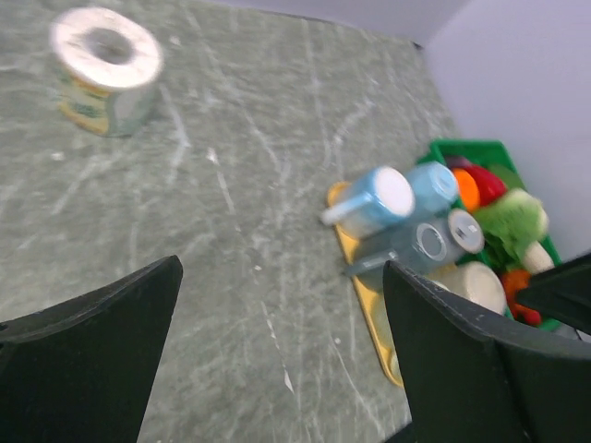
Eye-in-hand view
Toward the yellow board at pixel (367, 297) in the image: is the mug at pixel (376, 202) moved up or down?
down

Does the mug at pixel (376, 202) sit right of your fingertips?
yes

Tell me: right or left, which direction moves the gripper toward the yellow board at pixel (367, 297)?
right

